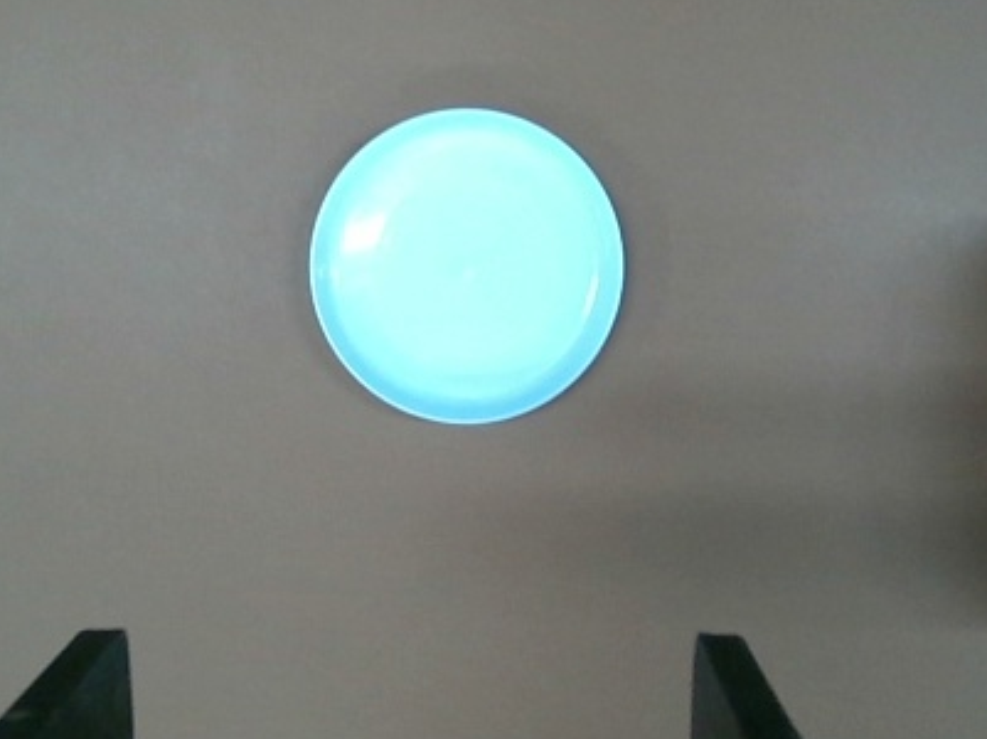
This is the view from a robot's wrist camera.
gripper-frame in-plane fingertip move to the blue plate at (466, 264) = right 1cm; up 6cm
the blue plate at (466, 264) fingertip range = 42cm
